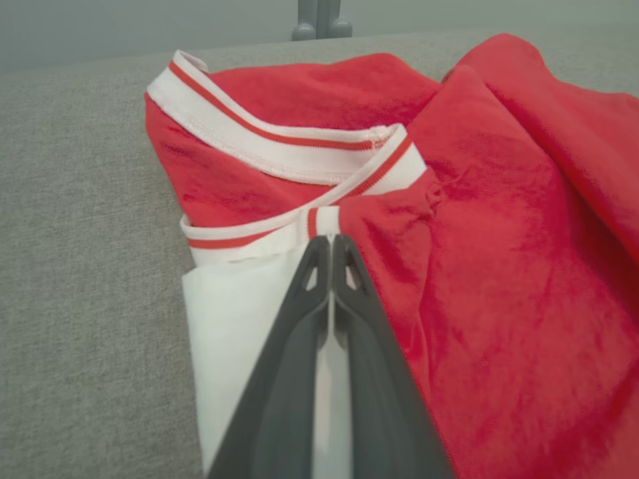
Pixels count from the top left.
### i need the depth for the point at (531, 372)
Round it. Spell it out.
twelve centimetres

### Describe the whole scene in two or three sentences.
A crumpled red garment with white, striped trim lies on a grey, textured surface. A plain white section sits at its lower left, and the dark fingers of a gripper reach in from the bottom of the view.

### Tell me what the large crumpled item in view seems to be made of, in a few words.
Soft fabric

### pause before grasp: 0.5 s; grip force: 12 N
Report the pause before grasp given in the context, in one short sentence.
The pause before grasp is 0.5 s.

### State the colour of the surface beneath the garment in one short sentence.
The surface is grey.

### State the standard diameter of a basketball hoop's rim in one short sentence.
A standard basketball rim is 18 inches, or about 46 cm, in diameter.

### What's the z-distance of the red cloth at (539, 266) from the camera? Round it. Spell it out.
fourteen centimetres

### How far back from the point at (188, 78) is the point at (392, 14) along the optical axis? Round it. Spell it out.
forty-three centimetres

